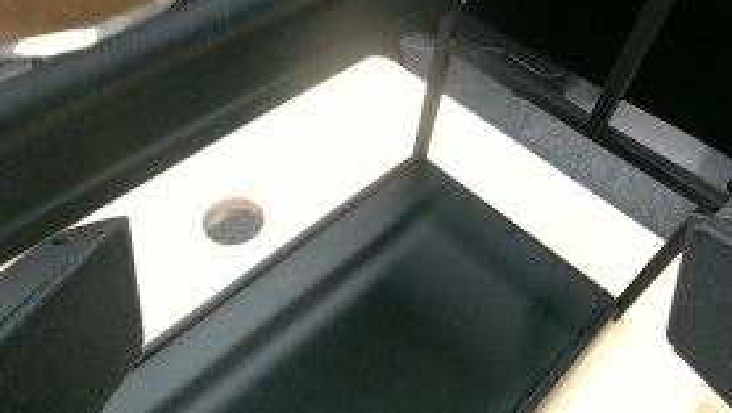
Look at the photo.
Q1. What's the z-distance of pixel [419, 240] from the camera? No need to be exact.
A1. Looking through the camera, pixel [419, 240] is about 44 centimeters away.

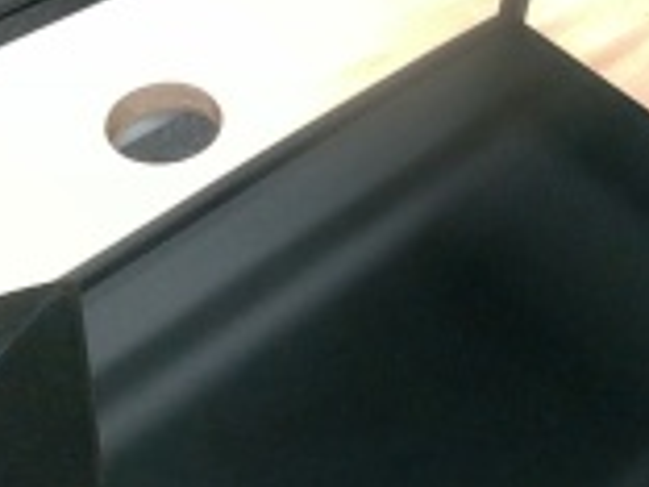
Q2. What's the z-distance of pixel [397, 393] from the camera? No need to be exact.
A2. Looking through the camera, pixel [397, 393] is about 31 centimeters away.

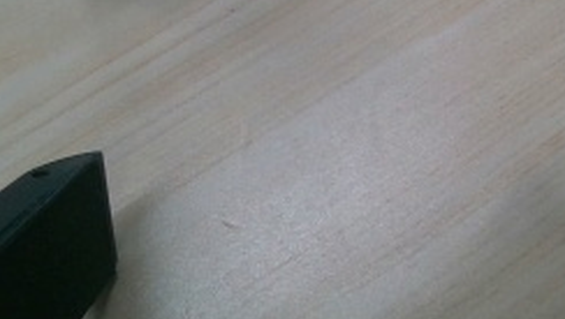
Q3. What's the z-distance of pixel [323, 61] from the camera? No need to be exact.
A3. Looking through the camera, pixel [323, 61] is about 15 centimeters away.

